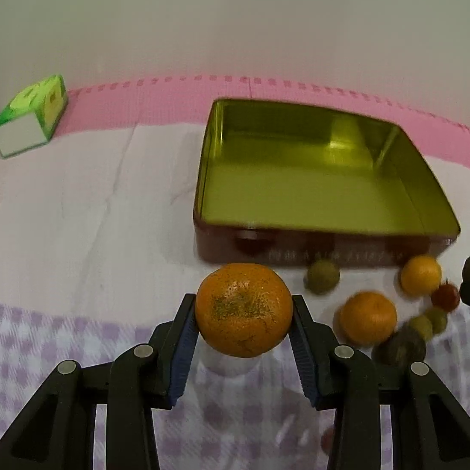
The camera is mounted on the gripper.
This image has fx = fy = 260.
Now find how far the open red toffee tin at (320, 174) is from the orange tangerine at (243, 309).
21.5 cm
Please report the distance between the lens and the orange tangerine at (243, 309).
9.6 cm
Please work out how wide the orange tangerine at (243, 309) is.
4.0 cm
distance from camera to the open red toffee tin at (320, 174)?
27.1 cm
